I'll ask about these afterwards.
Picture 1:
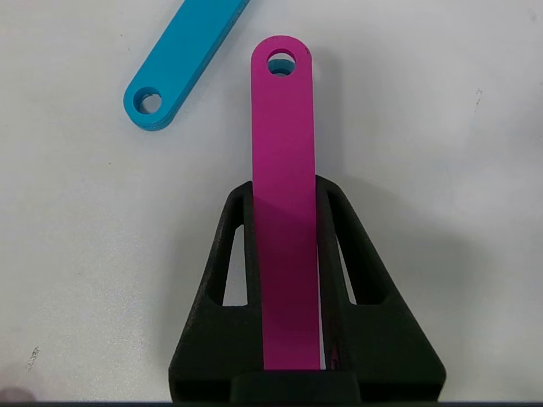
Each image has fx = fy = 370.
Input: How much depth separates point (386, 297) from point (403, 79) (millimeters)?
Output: 48
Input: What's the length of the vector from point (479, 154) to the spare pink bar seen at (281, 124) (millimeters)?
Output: 70
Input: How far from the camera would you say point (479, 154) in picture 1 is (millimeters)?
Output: 130
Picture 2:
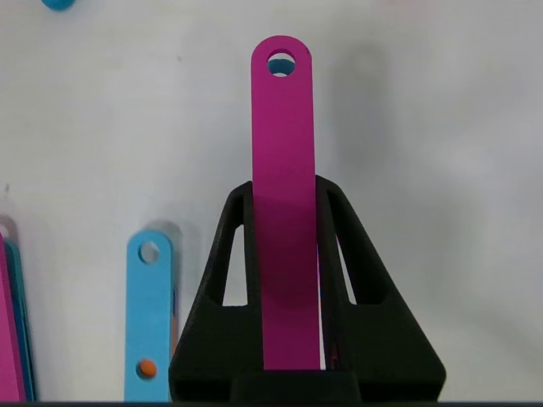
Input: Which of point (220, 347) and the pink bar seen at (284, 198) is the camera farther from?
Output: pink bar seen at (284, 198)
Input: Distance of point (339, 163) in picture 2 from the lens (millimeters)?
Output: 159
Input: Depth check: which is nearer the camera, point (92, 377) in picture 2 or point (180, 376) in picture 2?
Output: point (180, 376) in picture 2
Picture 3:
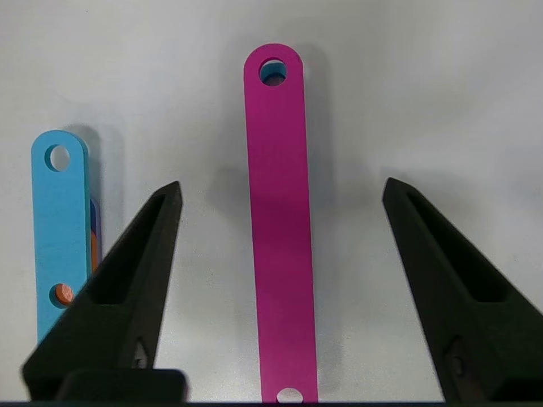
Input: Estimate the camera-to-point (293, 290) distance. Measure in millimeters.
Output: 124
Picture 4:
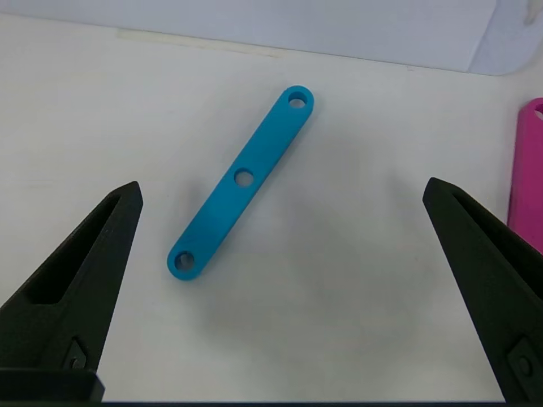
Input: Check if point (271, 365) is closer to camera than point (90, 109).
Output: Yes.
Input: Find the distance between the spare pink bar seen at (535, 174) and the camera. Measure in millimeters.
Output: 184
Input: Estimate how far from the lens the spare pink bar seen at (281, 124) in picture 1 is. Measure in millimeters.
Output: 117
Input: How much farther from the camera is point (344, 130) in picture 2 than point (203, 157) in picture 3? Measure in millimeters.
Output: 24
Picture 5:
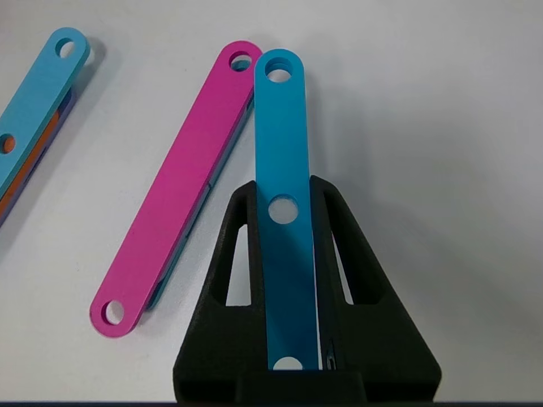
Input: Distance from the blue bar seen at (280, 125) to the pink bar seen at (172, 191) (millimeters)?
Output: 50
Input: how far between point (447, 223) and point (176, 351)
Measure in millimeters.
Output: 117
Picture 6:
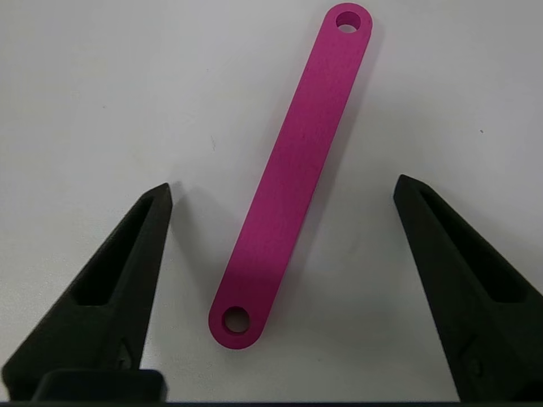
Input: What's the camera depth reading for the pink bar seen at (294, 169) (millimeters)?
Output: 127
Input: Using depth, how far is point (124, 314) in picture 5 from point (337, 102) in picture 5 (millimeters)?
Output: 121
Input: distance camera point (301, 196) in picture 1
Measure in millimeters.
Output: 116
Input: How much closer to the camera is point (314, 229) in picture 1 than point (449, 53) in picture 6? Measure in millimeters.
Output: 29
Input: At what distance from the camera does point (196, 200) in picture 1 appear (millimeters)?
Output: 130
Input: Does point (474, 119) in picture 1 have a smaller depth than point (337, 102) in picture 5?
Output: Yes.
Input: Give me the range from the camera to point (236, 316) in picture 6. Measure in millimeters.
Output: 122
